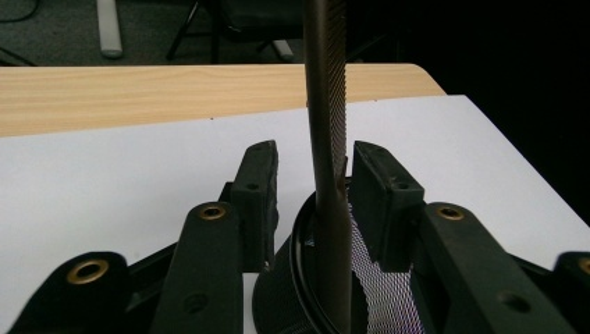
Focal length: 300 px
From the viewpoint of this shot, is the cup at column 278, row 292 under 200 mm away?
Yes.
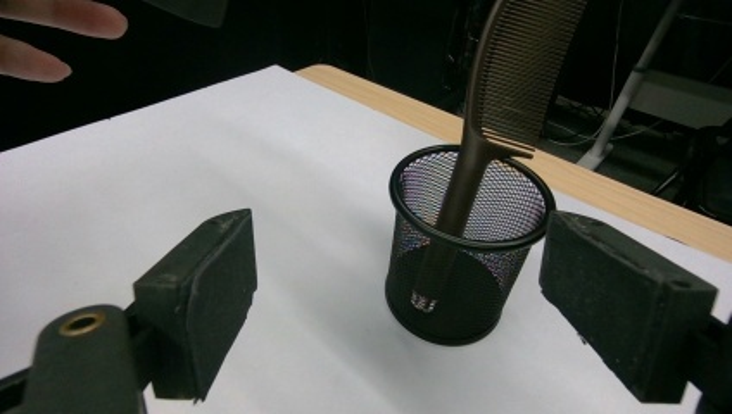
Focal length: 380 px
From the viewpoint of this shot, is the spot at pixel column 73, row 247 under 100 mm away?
No.
